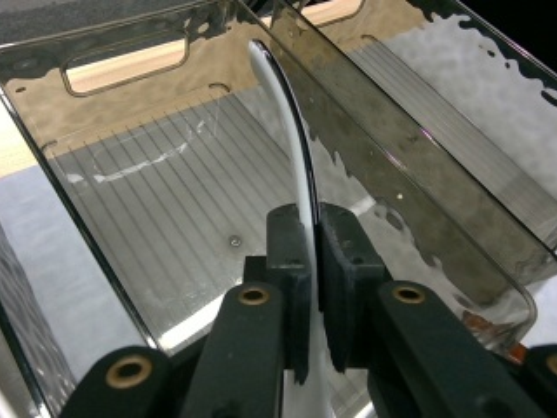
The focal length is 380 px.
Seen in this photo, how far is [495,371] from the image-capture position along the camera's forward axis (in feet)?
0.166

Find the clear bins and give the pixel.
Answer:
(169, 175)

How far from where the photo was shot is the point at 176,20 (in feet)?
0.793

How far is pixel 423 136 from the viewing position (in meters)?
0.224

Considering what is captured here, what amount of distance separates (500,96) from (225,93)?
0.236m

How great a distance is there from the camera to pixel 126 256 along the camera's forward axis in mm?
223

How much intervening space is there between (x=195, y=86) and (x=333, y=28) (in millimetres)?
145

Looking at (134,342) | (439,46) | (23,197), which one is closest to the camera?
(134,342)

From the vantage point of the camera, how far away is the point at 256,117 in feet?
0.984

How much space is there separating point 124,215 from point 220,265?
0.068 metres

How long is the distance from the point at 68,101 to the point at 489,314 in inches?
10.82

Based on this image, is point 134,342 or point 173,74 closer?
point 134,342

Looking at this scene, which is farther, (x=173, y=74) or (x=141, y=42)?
(x=173, y=74)

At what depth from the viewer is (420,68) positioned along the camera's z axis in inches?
14.65

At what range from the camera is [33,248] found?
0.709ft

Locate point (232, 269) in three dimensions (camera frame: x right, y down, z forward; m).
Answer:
(-0.029, 0.037, 0.234)

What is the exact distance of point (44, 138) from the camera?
9.47 inches

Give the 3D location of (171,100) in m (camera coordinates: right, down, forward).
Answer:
(-0.081, -0.083, 0.286)
